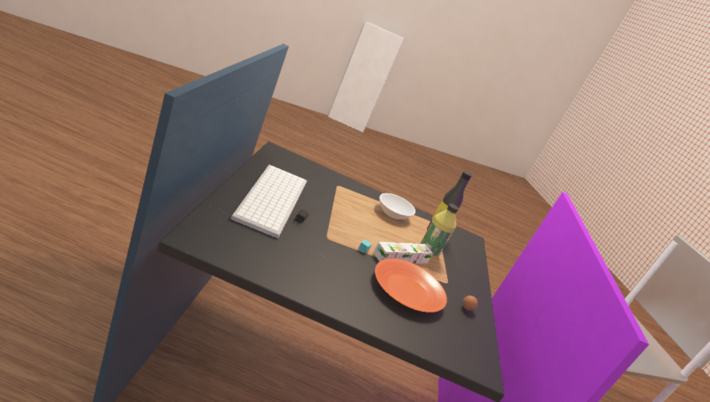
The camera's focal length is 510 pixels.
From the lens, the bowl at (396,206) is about 172 cm away.
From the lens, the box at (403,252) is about 141 cm away.
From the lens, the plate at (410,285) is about 135 cm away.
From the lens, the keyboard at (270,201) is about 142 cm away.
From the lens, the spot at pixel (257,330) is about 194 cm away.
